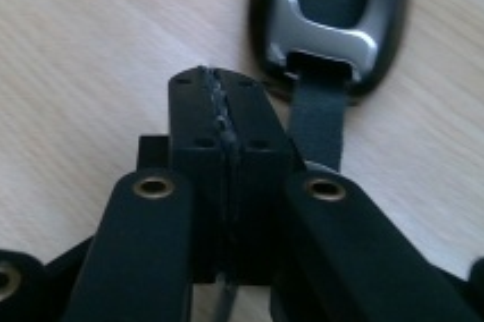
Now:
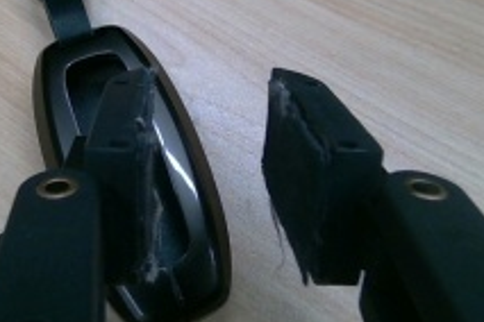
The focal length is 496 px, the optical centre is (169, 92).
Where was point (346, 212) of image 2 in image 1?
on the gripper
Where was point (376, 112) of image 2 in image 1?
out of view
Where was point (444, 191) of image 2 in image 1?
on the gripper
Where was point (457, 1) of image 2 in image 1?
out of view
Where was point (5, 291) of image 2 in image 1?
on the gripper
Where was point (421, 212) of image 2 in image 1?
on the gripper
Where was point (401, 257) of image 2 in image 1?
on the gripper
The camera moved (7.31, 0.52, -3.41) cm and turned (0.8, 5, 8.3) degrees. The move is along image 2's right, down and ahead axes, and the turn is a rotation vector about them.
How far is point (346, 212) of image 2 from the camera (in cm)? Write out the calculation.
Match in image 1: it moves with the camera, so can't triangulate
Depth by eye ≈ 7.5 cm
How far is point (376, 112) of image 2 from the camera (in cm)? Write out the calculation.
Match in image 1: out of view, so can't triangulate
Depth by eye ≈ 15.3 cm
